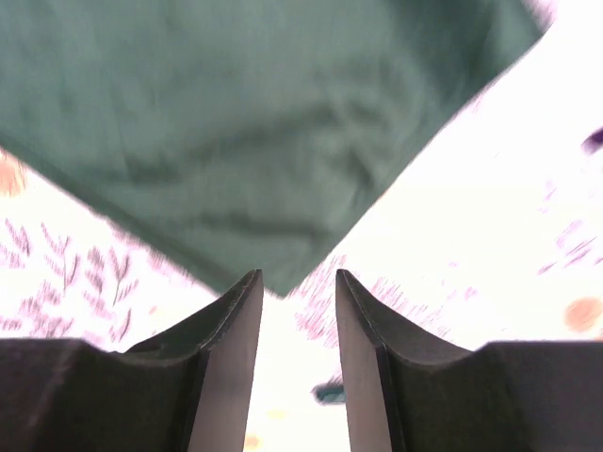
Operator: How far is the spot at <41, 88> to the spot at <424, 34>?
A) 202 millimeters
B) 431 millimeters
Robot: A)
Operator: How far is the spot at <320, 438> to the spot at <355, 363>?
A) 562 millimeters
B) 256 millimeters
Robot: B)
Operator: How far is the spot at <407, 84> to the spot at <300, 167>?
A) 39 millimeters
B) 76 millimeters
Robot: B)
Operator: Which has the larger depth value, the spot at <355, 363> or the spot at <320, 438>?
A) the spot at <320, 438>
B) the spot at <355, 363>
Robot: A)
Operator: please estimate depth for the spot at <41, 88>
A) 111 millimeters
B) 189 millimeters
Robot: B)
Operator: What depth would a depth sensor at the camera report for the spot at <424, 34>?
A) 295 millimeters
B) 196 millimeters
Robot: B)
Operator: Depth of the spot at <407, 84> from the viewer?
A) 206 millimeters
B) 103 millimeters
C) 813 millimeters
D) 409 millimeters
Robot: A)
